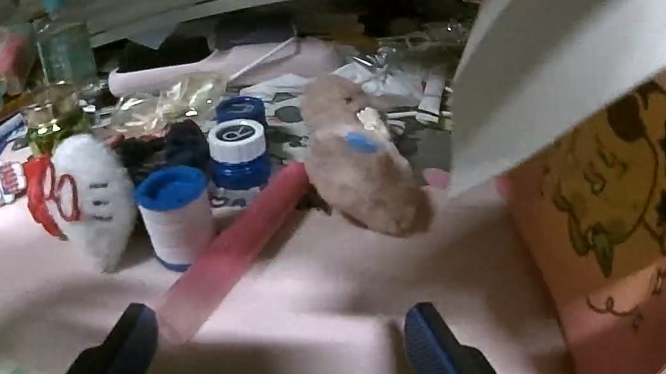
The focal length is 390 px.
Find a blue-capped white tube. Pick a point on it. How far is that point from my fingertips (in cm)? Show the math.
Where the fingertips would meet: pixel (286, 310), depth ~ 12.9 cm
Blue-capped white tube: pixel (176, 217), depth ~ 14.2 cm
Forward = object depth - fingertip depth = 14.2 - 12.9 = 1.3 cm
Right of the fingertips ~ -4.0 cm
Down from the fingertips ~ -3.1 cm
Distance = sqrt(forward**2 + right**2 + down**2) = sqrt(1.3**2 + (-4.0)**2 + (-3.1)**2) = 5.2 cm
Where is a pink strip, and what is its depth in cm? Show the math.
Pixel: (230, 246)
Opposite edges: (213, 239), (250, 269)
Span in pixels = sqrt((250 - 213)**2 + (269 - 239)**2) = 48 px
True span ~ 1.8 cm
Distance = focal length * true span / span in pixels = 390 * 1.8 / 48 = 14.6 cm
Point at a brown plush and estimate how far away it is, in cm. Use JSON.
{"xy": [364, 168], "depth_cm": 14.8}
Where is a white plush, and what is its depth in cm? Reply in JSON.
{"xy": [92, 194], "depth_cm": 14.2}
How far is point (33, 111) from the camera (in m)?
0.218
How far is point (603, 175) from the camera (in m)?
0.100
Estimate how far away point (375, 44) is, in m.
0.320
